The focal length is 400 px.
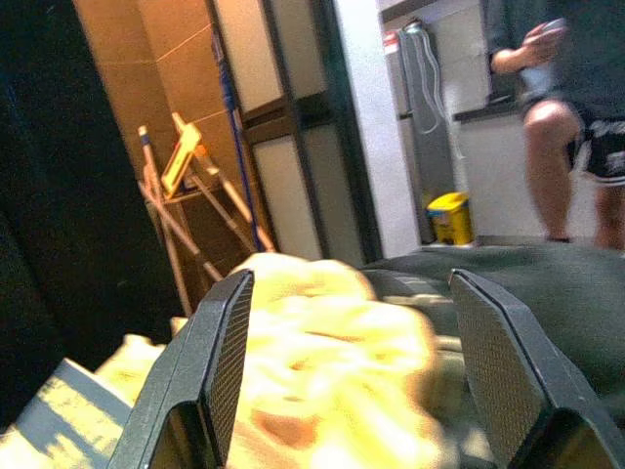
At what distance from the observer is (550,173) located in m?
0.95

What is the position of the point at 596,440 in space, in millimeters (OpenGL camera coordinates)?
(45, -33, -62)

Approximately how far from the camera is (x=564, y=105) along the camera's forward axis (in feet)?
3.42

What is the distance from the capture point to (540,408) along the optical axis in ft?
0.22

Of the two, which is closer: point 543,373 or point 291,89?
point 543,373

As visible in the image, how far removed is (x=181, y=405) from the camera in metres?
0.07

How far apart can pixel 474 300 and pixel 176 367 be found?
0.232 feet

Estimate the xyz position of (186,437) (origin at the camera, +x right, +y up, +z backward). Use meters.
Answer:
(-0.023, -0.037, -0.070)

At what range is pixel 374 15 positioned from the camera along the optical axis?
3.749 ft

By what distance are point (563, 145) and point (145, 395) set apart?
3.561ft

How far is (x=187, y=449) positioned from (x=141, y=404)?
1.2 cm

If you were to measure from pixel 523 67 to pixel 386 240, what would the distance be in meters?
0.66

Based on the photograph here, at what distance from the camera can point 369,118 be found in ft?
3.62

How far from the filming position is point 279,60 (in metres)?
1.01

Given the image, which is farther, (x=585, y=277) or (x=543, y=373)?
(x=585, y=277)

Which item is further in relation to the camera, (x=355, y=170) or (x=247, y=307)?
(x=355, y=170)

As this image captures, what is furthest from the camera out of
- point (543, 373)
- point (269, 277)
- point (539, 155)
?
point (539, 155)

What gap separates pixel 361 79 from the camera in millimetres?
1097

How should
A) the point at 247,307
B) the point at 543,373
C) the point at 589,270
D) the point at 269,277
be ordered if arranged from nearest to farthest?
the point at 543,373 < the point at 247,307 < the point at 589,270 < the point at 269,277

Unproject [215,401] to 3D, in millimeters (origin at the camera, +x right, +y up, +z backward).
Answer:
(-18, -32, -73)

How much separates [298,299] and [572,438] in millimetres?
155

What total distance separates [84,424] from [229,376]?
0.10 metres

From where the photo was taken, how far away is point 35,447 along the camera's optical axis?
150 millimetres
